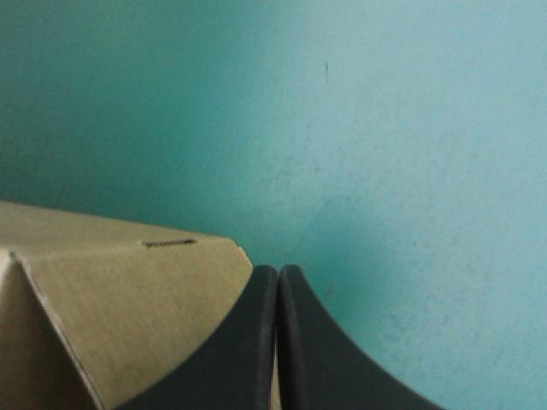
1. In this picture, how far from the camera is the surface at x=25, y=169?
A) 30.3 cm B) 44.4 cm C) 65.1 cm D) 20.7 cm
A) 30.3 cm
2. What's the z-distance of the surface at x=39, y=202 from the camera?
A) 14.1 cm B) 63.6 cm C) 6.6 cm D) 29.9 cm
D) 29.9 cm
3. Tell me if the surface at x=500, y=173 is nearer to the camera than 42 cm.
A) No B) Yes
B) Yes
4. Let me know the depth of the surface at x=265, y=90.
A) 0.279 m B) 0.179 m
A) 0.279 m
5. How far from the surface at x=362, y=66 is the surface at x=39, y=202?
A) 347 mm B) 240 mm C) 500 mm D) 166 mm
B) 240 mm
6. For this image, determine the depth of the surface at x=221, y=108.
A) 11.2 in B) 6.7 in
A) 11.2 in
